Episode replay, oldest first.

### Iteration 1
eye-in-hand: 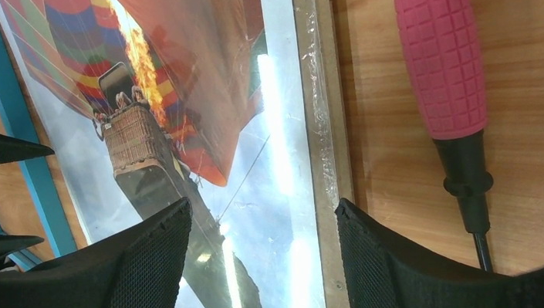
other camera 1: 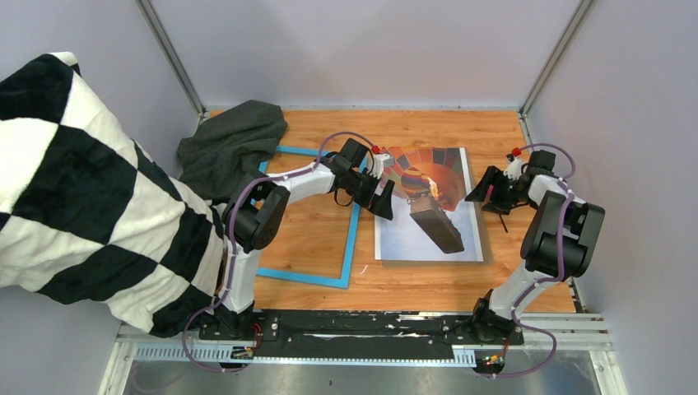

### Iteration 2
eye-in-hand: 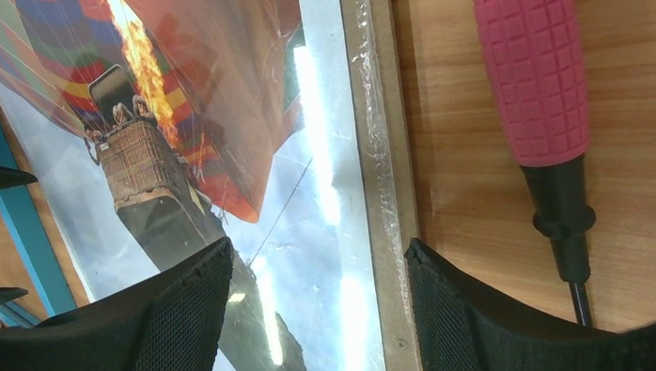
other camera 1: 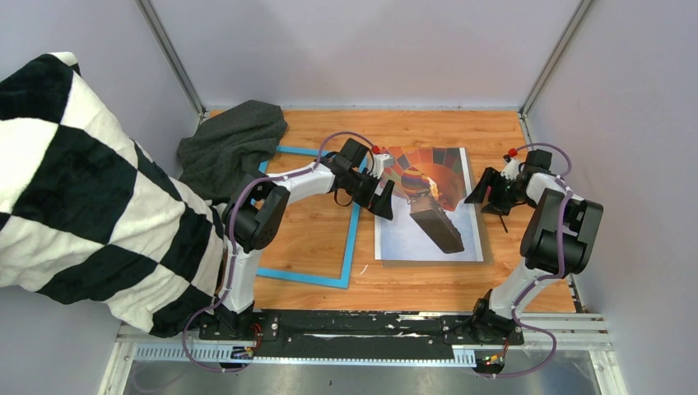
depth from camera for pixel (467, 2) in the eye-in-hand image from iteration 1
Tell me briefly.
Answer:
Approximately 95 millimetres.
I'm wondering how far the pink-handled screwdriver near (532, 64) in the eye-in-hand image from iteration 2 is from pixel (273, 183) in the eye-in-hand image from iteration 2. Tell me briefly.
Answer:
Looks like 118 millimetres.
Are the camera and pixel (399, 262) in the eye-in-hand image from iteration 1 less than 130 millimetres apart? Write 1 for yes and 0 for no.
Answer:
1
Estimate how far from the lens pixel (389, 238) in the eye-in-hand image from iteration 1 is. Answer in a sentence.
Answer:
Pixel (389, 238) in the eye-in-hand image from iteration 1 sits about 94 millimetres away.
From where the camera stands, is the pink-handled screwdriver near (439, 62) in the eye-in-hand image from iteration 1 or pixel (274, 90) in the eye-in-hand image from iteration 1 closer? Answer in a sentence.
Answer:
The pink-handled screwdriver near (439, 62) in the eye-in-hand image from iteration 1 sits closer.
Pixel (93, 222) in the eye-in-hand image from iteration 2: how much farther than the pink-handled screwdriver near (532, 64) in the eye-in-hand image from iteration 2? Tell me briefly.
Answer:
Around 210 millimetres deeper.
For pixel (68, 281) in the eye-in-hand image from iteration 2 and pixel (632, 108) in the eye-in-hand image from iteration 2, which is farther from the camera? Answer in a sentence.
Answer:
Pixel (68, 281) in the eye-in-hand image from iteration 2 is the more distant one.
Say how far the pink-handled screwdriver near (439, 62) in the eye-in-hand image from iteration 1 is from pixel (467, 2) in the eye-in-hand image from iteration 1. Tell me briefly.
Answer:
Straight line: 18 millimetres.
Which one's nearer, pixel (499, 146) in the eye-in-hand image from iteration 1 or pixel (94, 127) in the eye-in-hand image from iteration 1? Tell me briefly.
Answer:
Pixel (499, 146) in the eye-in-hand image from iteration 1, it seems.
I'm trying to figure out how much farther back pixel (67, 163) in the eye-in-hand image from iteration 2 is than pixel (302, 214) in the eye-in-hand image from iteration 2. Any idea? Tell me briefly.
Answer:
106 millimetres, approximately.
